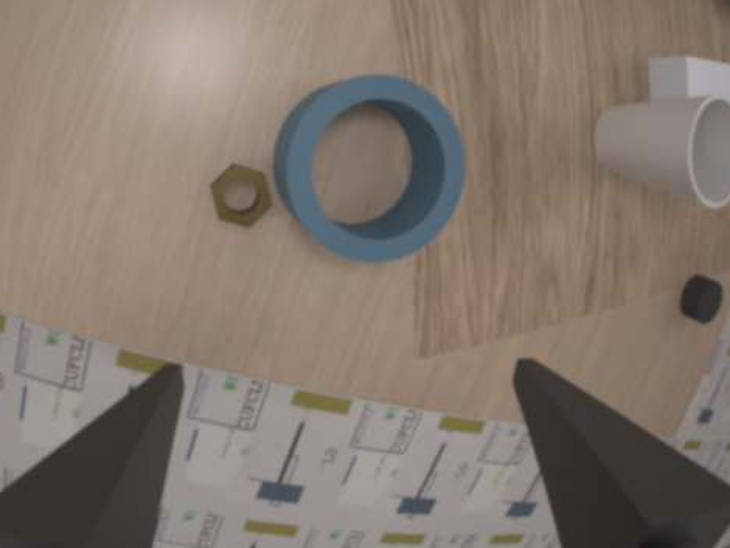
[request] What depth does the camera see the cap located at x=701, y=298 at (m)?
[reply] 0.436
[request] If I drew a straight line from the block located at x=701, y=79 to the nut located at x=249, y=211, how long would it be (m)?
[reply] 0.358
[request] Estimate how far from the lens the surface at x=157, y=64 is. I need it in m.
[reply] 0.272
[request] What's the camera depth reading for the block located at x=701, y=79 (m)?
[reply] 0.350
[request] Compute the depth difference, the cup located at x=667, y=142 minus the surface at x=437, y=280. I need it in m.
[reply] -0.066
